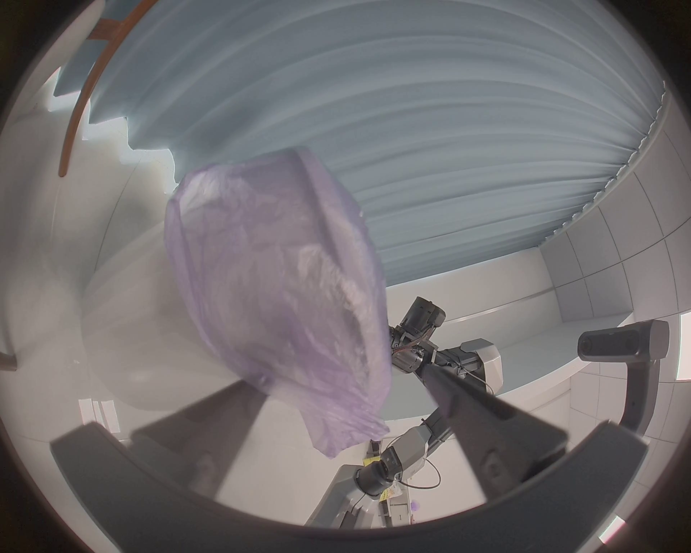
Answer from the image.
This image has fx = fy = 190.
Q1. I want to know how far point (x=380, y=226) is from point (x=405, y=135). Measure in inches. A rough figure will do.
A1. 20 inches

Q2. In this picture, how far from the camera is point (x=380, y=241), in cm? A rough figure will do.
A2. 112 centimeters

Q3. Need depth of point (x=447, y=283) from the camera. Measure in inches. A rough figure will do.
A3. 78 inches

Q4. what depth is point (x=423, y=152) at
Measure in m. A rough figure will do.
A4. 0.55 meters

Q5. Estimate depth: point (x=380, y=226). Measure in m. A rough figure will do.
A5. 0.96 meters

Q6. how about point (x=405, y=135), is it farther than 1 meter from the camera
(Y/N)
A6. N

